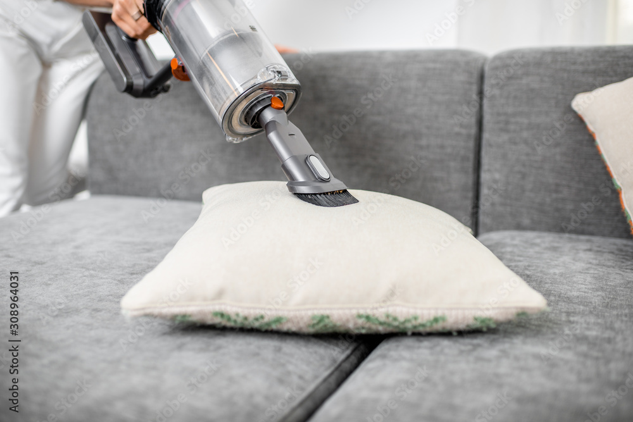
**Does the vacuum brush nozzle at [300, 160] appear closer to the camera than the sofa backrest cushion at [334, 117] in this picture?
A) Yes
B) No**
A

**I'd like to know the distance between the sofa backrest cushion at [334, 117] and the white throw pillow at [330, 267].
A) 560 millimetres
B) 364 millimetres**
A

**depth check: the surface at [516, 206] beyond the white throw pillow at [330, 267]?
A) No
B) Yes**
B

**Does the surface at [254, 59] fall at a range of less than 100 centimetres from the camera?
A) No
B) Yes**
B

